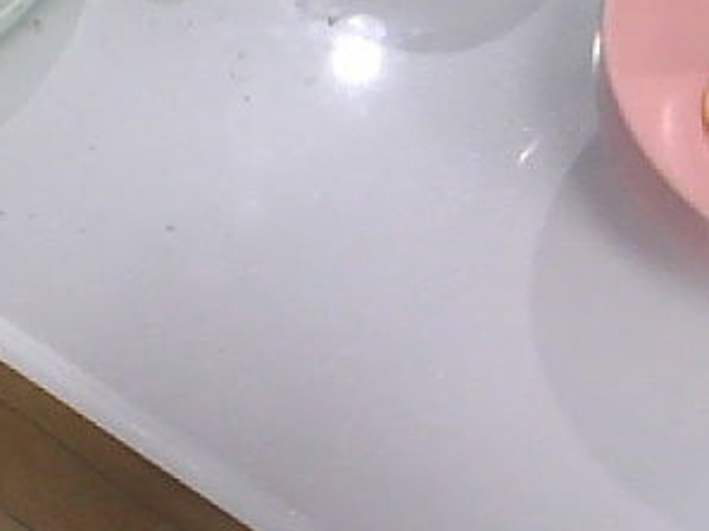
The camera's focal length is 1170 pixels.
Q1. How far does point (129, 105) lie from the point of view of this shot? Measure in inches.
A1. 14.1 inches

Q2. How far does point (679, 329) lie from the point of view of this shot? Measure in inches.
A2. 13.6 inches

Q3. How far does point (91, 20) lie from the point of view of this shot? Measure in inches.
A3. 14.5 inches

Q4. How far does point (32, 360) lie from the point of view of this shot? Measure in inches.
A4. 12.8 inches

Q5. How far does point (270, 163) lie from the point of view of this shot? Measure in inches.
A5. 14.0 inches

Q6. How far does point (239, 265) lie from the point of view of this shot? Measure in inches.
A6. 13.4 inches

